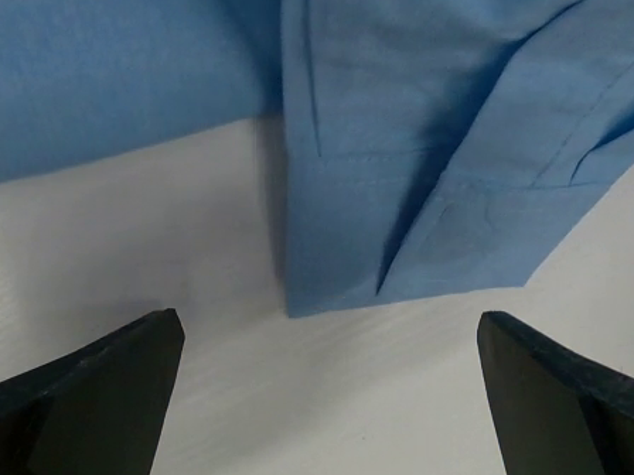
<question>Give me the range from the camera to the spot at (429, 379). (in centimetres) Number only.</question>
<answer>20.6</answer>
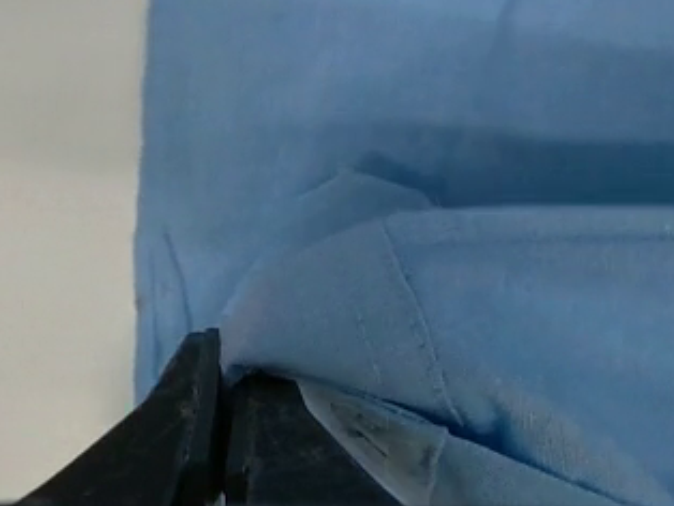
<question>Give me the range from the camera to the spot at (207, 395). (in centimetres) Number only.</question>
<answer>11.0</answer>
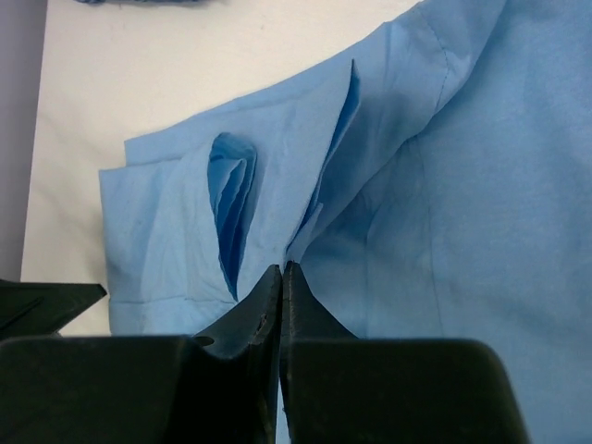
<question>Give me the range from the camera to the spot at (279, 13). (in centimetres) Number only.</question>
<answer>23.4</answer>
